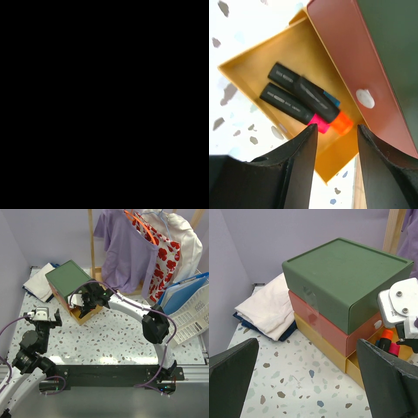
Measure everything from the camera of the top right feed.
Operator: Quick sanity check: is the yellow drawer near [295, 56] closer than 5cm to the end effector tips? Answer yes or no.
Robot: no
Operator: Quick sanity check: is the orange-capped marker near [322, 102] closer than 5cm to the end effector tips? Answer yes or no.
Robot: no
